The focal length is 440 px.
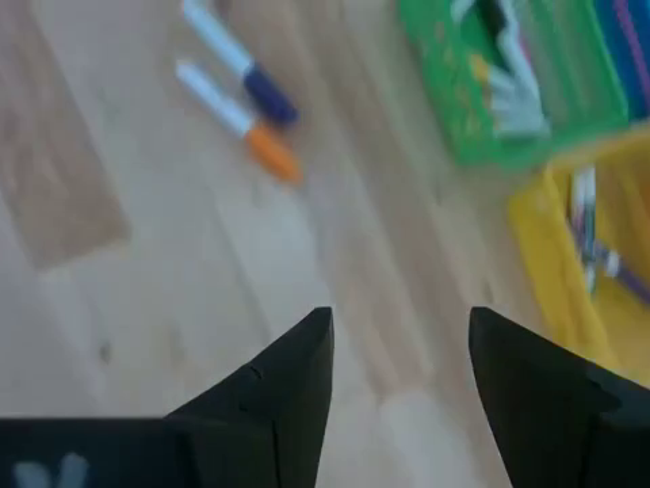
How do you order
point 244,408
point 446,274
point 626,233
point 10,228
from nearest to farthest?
1. point 244,408
2. point 10,228
3. point 446,274
4. point 626,233

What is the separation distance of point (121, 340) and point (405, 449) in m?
0.18

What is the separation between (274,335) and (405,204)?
0.12 m

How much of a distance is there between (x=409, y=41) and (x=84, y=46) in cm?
19.5

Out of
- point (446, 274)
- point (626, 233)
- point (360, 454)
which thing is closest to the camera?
point (360, 454)

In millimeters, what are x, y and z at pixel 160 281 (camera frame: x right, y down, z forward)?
(-86, 20, 239)

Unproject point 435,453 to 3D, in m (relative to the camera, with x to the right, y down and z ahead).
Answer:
(0.070, 0.133, 0.273)

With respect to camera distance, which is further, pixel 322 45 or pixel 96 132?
pixel 322 45

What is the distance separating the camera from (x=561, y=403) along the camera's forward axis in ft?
0.21

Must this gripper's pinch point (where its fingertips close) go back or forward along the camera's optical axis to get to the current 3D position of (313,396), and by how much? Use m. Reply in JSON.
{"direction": "back", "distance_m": 0.026}

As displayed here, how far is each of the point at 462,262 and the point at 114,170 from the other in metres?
0.21

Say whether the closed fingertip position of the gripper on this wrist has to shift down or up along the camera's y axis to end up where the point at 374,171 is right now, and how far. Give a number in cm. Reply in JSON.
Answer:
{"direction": "up", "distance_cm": 6.5}

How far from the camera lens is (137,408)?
0.23 m

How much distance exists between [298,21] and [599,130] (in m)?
0.20

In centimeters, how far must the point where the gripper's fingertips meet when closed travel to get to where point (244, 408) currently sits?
5.5

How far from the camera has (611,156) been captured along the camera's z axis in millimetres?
304

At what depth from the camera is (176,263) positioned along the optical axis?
24.2 centimetres

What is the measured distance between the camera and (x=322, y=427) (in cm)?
9.3

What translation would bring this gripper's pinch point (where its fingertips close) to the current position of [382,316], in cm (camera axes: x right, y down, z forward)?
(1.7, 2.6, 16.4)

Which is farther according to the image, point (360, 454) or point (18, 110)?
point (360, 454)

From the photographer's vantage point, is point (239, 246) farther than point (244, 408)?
Yes

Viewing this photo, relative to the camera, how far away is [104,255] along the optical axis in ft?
0.76

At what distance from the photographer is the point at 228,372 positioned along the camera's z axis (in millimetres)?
244

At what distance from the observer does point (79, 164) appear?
233 mm

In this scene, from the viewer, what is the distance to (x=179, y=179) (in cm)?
24.6

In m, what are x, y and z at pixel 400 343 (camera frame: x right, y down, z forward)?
(0.048, 0.063, 0.273)

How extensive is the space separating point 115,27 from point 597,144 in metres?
0.29
